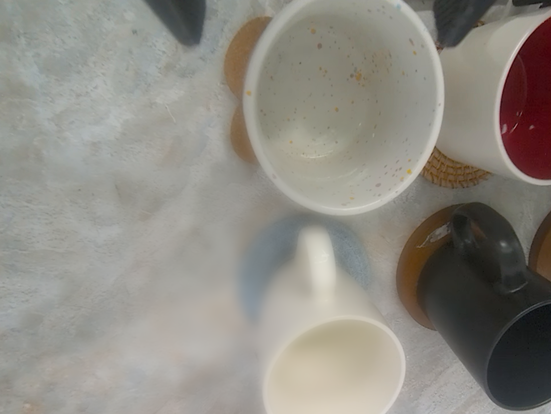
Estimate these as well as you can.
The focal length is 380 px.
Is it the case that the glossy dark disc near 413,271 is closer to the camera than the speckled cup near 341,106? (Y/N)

N

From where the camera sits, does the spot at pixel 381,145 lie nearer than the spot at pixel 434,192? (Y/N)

Y

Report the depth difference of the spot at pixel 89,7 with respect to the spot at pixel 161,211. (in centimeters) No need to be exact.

-4

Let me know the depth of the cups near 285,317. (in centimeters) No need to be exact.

21

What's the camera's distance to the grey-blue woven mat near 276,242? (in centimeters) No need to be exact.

29

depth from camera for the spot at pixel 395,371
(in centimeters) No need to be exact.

21

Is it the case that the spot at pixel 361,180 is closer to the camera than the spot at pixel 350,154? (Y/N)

Y

